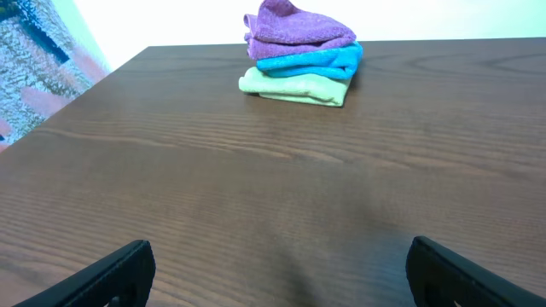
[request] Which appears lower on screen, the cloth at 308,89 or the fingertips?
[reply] the fingertips
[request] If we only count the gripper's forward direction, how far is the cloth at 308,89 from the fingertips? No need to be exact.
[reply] 31 centimeters
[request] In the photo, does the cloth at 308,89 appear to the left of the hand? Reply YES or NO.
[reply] NO
